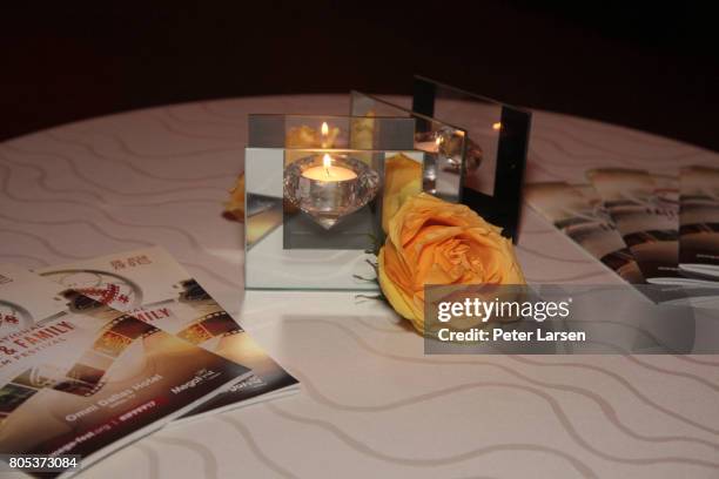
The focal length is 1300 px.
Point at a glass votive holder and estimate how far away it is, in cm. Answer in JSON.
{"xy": [329, 187], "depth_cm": 86.9}
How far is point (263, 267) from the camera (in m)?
0.89
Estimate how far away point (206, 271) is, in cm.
91.4
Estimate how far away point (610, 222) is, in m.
1.02
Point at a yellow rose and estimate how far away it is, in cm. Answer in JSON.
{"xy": [441, 254], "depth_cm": 82.4}
